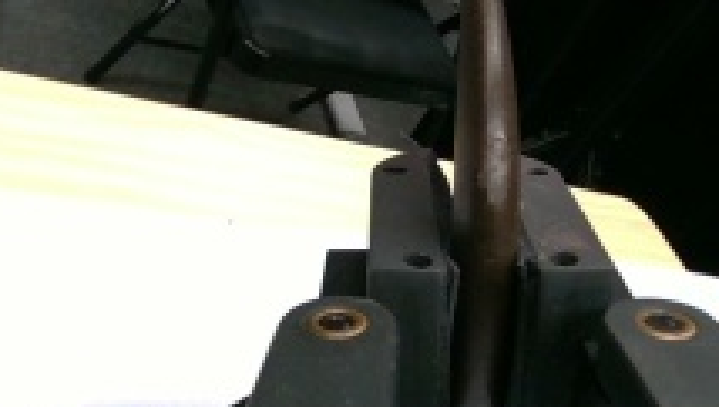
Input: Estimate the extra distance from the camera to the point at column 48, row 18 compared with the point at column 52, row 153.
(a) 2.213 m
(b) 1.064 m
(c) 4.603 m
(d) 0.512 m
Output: (b)
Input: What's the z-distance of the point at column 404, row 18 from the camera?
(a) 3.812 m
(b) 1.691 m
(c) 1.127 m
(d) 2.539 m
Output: (c)
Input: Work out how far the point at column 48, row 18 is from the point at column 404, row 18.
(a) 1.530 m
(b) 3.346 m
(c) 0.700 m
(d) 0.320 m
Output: (c)
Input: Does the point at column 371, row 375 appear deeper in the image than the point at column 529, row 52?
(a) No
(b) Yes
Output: (a)
